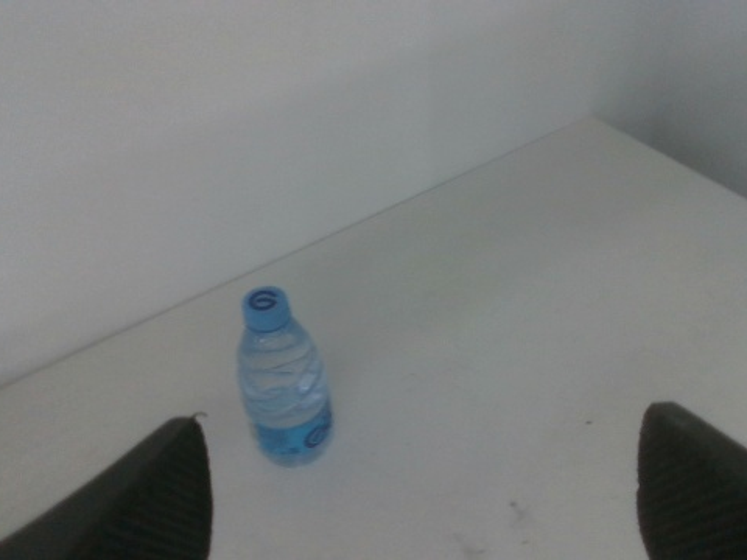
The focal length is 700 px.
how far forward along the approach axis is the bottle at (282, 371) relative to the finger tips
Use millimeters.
roughly 337 millimeters
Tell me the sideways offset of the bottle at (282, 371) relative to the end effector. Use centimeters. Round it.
9 centimeters to the left
